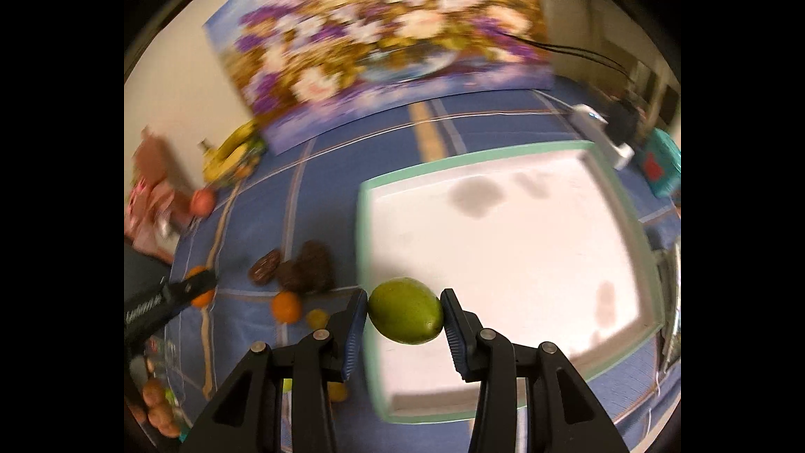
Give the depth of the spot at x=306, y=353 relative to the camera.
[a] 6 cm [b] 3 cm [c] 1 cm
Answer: a
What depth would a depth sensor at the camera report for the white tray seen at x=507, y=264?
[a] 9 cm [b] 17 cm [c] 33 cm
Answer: b
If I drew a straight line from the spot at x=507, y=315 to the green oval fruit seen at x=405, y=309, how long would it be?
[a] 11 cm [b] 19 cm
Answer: a
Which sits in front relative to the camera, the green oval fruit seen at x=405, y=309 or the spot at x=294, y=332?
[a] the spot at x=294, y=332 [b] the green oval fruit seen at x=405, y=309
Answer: b
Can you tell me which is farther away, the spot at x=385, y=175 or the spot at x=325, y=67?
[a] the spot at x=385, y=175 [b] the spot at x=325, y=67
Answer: b
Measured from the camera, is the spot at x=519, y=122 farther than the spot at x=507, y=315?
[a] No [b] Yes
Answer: b
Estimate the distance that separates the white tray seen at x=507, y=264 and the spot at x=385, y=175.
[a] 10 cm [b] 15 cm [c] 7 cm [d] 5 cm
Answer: b
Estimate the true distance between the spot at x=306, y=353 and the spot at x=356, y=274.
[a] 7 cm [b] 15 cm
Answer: b
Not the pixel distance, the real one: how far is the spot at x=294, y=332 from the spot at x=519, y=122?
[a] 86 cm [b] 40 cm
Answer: b
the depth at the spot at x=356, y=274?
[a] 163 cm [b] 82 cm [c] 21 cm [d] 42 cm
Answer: c
